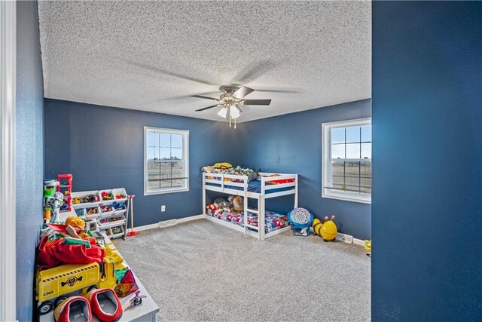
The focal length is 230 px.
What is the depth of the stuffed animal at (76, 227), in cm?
191.9
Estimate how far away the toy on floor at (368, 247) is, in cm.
329.2
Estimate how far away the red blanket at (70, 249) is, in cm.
130.0
